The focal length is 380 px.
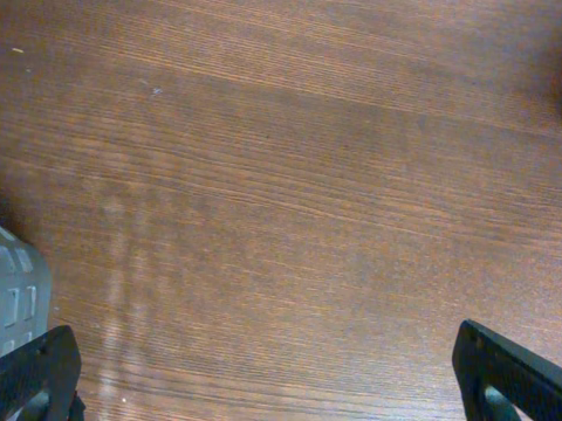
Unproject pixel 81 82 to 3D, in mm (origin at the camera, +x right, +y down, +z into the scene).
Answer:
(-175, -112, 326)

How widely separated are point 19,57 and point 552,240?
491 mm

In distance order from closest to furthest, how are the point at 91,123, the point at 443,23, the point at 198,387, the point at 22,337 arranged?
1. the point at 22,337
2. the point at 198,387
3. the point at 91,123
4. the point at 443,23

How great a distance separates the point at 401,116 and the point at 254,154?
0.437ft

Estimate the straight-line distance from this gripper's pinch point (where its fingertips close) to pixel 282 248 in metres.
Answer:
0.224

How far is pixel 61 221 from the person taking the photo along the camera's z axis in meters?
0.311

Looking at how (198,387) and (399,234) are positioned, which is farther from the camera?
(399,234)

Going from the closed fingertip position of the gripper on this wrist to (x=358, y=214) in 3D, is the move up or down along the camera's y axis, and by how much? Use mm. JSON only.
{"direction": "up", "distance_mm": 30}

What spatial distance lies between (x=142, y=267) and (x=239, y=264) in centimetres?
8.0

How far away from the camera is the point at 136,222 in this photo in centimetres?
31.5

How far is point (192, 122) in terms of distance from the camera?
327 millimetres

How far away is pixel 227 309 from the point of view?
31.0cm

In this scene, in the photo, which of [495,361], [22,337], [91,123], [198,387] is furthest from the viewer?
[91,123]

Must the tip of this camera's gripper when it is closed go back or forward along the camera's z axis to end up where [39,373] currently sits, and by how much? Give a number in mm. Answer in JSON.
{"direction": "back", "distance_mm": 18}

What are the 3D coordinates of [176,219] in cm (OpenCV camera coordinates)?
(-8.8, 0.7, 31.7)

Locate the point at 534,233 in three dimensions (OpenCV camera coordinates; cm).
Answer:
(21.8, 2.0, 33.1)

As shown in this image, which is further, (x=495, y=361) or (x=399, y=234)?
(x=399, y=234)

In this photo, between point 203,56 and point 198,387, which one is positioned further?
point 203,56

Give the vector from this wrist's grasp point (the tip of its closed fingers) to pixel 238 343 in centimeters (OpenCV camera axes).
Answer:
(-3.1, 7.4, 21.3)

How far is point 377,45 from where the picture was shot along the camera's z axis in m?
0.344

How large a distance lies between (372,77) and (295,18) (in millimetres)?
88

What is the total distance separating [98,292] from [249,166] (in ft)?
0.535

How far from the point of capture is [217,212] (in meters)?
0.319

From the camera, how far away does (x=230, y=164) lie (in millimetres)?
325

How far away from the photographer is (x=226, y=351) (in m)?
0.307

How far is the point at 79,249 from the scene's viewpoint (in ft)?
1.015
